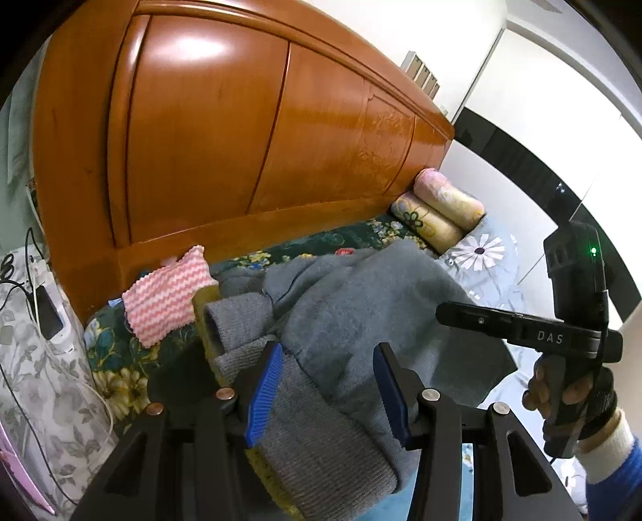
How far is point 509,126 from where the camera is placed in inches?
39.76

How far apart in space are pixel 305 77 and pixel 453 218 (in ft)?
2.755

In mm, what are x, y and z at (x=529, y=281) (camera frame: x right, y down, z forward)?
(1443, 0, 1298)

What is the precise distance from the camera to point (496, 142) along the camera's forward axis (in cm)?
112.5

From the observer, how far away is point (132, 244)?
0.342 m

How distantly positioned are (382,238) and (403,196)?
0.256 m

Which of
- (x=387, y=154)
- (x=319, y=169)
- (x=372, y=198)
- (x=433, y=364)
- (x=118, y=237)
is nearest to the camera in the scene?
(x=433, y=364)

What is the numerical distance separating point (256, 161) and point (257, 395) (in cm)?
47.1

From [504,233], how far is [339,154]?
0.845m

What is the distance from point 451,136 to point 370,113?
2.872 ft

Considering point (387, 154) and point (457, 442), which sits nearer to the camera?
point (457, 442)

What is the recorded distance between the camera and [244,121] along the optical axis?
1.159ft

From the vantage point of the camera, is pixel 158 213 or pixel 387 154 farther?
pixel 387 154

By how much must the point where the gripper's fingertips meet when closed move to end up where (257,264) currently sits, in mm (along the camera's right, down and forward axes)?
(-174, -79, 495)

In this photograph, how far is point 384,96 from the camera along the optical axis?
0.557 metres

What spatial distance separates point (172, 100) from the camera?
228 millimetres

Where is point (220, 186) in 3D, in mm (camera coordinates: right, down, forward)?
(-199, -182, 420)

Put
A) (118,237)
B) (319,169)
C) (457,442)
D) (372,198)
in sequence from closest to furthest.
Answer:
(457,442), (118,237), (319,169), (372,198)

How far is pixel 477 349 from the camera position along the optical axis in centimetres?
15.8

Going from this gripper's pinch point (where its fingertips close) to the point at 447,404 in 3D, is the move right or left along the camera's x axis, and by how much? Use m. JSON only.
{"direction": "right", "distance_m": 0.041}

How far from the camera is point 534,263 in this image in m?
1.242

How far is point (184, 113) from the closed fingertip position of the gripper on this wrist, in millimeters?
376

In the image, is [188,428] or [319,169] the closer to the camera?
[188,428]

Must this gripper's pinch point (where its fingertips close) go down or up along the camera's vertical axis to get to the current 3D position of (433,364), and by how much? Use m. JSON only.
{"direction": "down", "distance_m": 0.024}

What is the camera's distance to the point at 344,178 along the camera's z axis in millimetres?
707

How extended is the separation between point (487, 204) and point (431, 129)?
777 millimetres

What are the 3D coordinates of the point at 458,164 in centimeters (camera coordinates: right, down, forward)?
(90.4, -79.0, 134.6)
